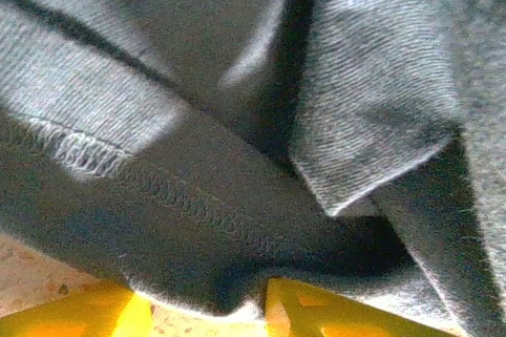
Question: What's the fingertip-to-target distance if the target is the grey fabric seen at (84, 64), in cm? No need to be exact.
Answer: about 6 centimetres

